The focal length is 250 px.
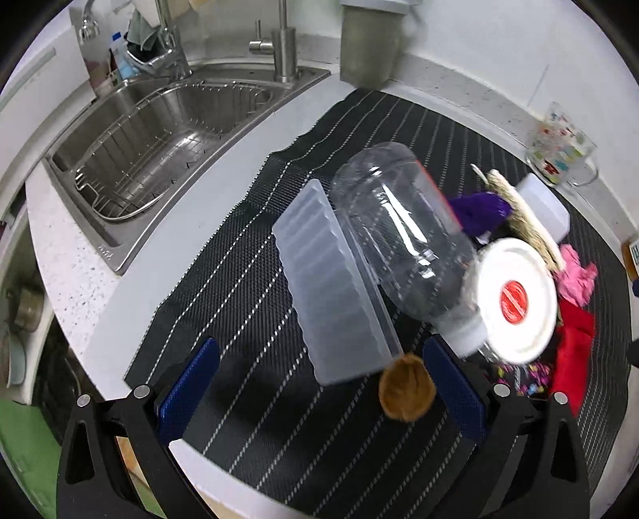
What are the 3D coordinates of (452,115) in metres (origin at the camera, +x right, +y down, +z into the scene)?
(0.185, -0.220, 0.263)

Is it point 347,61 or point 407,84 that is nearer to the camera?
point 347,61

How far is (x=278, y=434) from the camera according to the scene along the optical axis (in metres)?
0.119

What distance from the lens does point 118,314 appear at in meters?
0.143

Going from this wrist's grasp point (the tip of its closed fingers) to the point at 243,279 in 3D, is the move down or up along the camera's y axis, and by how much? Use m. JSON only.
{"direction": "up", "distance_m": 0.028}

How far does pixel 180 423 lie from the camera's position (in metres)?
0.065

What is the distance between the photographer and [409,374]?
0.120 meters

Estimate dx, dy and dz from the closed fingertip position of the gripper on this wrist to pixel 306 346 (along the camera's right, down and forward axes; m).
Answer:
(-0.009, 0.011, 0.011)

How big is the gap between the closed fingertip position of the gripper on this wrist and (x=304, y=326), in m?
0.011

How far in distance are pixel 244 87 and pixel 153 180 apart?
252 millimetres

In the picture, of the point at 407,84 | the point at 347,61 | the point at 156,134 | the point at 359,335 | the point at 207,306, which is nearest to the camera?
the point at 359,335

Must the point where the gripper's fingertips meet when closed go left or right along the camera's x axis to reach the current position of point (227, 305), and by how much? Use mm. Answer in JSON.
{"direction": "left", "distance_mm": 61}

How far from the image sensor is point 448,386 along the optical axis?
83 mm

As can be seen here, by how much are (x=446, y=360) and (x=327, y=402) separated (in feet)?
0.245

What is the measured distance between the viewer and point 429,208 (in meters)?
0.114

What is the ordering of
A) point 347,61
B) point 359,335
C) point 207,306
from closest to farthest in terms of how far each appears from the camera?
point 359,335 → point 207,306 → point 347,61

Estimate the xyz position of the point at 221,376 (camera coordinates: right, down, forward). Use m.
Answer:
(-0.062, 0.065, 0.132)

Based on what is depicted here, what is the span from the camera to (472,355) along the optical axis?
0.455 ft

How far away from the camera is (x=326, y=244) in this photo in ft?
0.396

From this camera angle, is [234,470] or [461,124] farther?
[461,124]

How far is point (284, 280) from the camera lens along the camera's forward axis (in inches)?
6.24

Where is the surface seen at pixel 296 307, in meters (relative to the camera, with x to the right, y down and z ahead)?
(-0.015, 0.022, 0.141)

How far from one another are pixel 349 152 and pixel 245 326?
174 millimetres

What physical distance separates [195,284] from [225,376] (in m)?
0.066

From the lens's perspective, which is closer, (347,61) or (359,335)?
(359,335)

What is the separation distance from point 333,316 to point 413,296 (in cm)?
4.3

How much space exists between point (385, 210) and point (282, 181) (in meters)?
0.097
